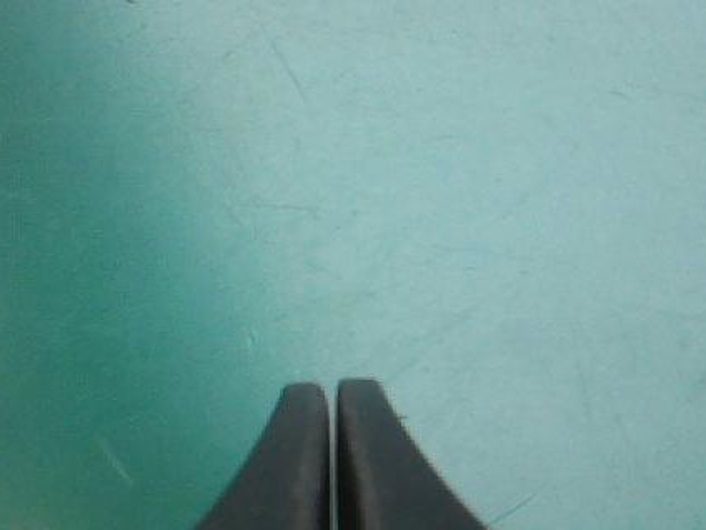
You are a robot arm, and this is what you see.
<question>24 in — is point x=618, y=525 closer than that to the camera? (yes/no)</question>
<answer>yes</answer>
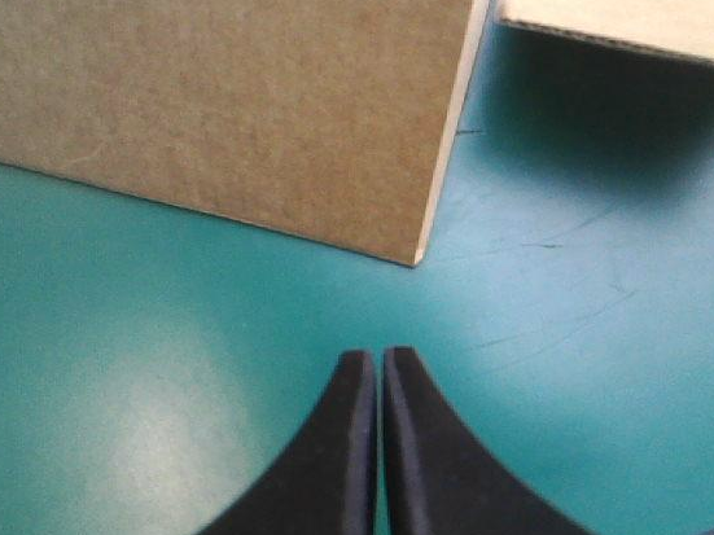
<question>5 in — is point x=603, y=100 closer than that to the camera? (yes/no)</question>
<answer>no</answer>
